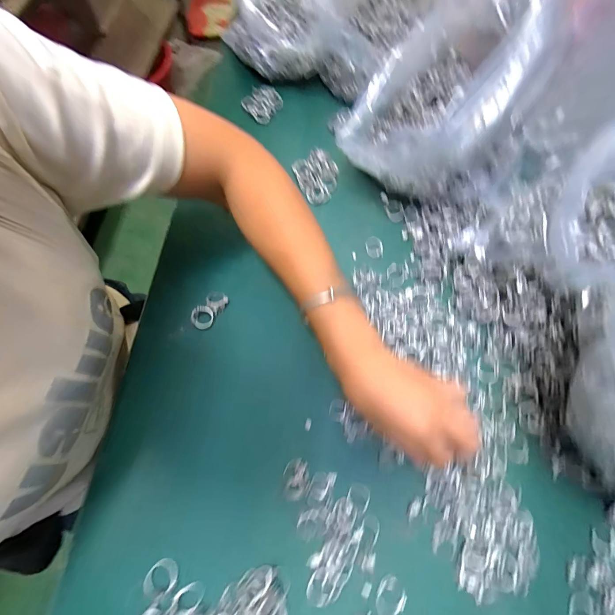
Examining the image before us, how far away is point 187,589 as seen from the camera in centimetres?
26.4

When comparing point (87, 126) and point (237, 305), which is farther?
point (237, 305)

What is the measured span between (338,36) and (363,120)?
124 mm

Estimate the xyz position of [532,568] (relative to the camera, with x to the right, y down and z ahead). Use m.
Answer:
(0.195, 0.226, 0.278)

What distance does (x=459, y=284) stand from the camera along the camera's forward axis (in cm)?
36.0

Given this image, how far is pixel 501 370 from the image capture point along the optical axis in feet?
1.12

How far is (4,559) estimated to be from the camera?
41.1cm

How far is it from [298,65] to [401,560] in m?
0.59

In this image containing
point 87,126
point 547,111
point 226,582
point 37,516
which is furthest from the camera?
point 547,111

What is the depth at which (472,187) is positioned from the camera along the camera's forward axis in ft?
1.23

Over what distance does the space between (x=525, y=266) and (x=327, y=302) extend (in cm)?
20.3

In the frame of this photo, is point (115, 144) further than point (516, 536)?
No

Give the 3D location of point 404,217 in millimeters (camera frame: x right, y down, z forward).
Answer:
(120, -112, 400)

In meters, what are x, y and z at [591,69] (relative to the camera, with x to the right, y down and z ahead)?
(0.373, -0.312, 0.421)

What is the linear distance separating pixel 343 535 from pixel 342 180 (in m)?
0.39

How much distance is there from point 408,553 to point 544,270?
0.927 feet

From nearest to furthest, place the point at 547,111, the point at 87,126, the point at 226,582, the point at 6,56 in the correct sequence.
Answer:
the point at 6,56 < the point at 87,126 < the point at 226,582 < the point at 547,111

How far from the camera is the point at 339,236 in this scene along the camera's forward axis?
0.40 metres

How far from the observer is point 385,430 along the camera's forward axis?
0.26 meters

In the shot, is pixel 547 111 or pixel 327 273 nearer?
pixel 327 273

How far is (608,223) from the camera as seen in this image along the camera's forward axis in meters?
0.28

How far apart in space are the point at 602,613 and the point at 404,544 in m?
0.17

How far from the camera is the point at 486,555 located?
27.9 centimetres
